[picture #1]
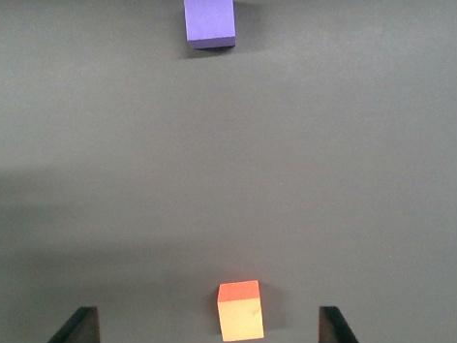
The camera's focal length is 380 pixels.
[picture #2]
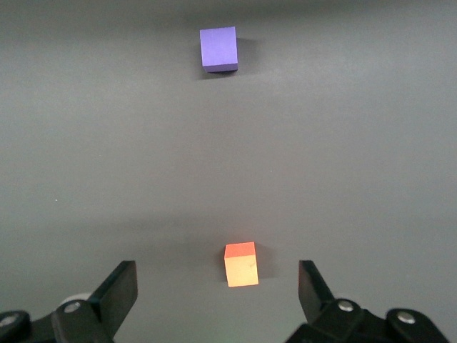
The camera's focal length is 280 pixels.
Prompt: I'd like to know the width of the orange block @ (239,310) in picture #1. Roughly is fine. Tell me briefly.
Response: Around 6 cm across.

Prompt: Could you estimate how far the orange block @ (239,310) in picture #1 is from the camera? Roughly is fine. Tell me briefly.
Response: It's 54 cm away.

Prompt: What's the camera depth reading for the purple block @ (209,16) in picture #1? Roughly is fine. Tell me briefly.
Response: I'd say 47 cm.

